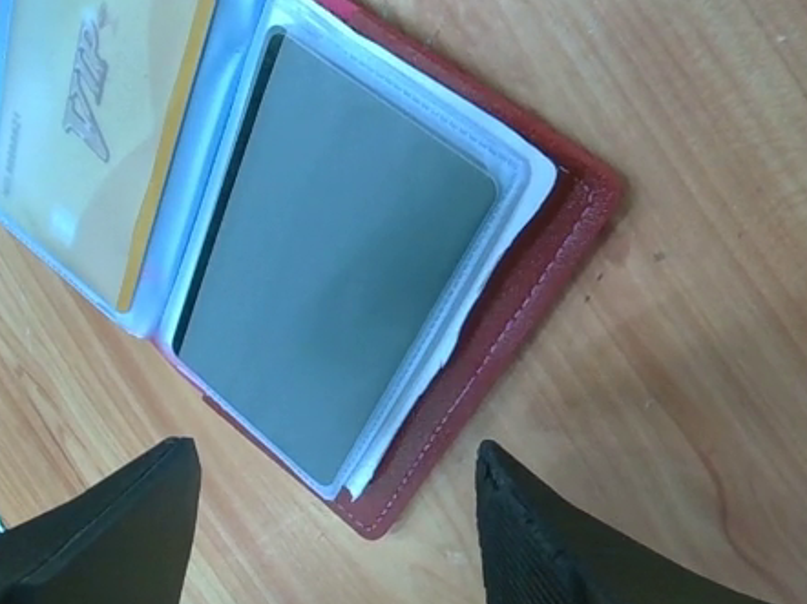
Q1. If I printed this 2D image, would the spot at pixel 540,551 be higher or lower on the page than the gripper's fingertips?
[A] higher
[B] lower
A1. [B] lower

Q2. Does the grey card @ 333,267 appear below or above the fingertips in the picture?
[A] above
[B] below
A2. [A] above

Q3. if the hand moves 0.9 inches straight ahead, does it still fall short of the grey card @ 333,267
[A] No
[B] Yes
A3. [B] Yes

